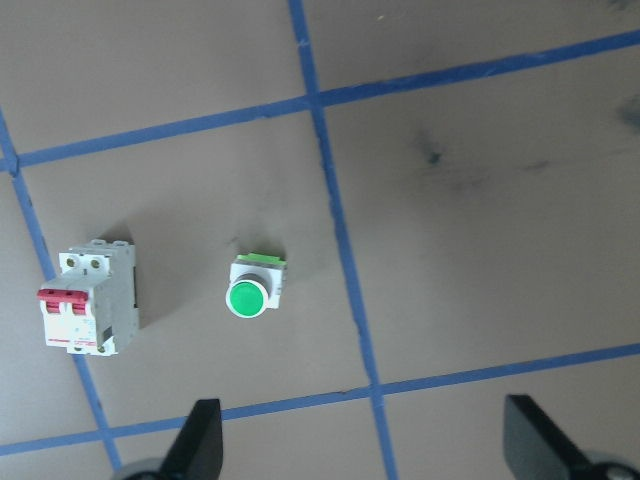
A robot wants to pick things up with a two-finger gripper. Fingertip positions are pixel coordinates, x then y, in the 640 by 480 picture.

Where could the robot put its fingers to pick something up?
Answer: [[213, 277], [297, 290]]

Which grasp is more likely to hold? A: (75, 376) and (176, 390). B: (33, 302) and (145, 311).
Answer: B

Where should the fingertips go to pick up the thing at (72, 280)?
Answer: [[34, 304], [144, 302]]

